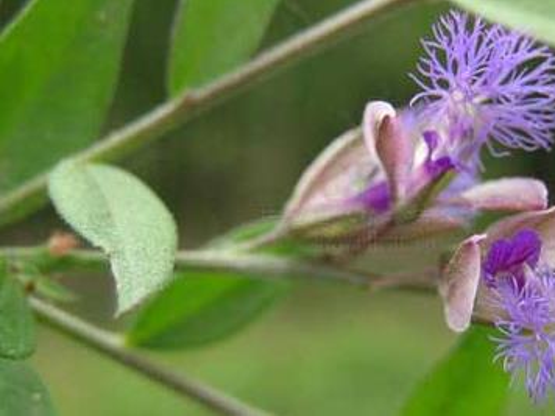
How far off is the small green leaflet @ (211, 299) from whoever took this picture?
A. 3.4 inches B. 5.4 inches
B
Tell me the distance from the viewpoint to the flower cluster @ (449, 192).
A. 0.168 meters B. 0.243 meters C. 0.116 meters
C
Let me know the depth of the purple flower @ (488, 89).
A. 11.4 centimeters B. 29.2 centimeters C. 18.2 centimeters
A
